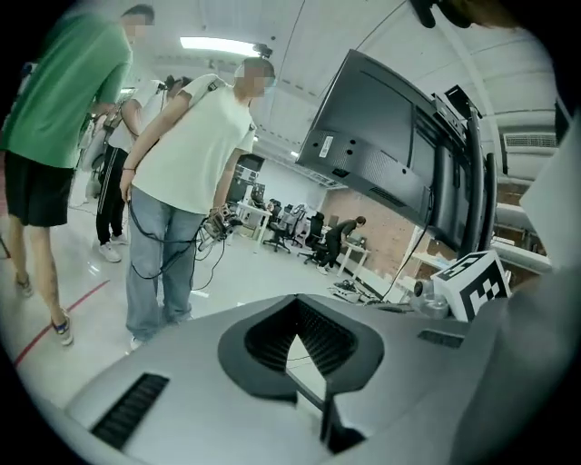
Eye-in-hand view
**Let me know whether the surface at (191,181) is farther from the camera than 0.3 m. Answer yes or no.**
Yes.

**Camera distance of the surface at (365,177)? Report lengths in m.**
0.274

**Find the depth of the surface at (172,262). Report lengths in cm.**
52.1

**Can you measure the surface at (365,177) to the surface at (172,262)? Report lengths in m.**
0.819

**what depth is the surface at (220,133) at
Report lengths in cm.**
46.9

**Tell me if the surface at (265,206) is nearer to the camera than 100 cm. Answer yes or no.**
No.

